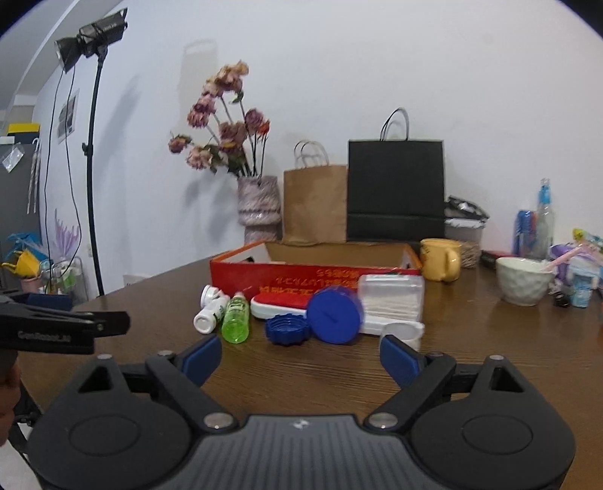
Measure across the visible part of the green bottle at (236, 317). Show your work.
True size ~ 3.3 cm
Opposite edges: (223, 317), (250, 318)
Size in the image = sqrt((250 - 223)**2 + (318 - 317)**2) = 27 px
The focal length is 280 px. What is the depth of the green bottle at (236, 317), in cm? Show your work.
Distance from the camera = focal length * true size / size in the image = 280 * 3.3 / 27 = 34.2 cm
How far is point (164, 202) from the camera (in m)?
1.070
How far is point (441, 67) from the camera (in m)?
0.595
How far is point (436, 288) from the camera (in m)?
0.496
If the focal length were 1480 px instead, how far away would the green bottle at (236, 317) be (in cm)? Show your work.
Distance from the camera = focal length * true size / size in the image = 1480 * 3.3 / 27 = 180.9 cm
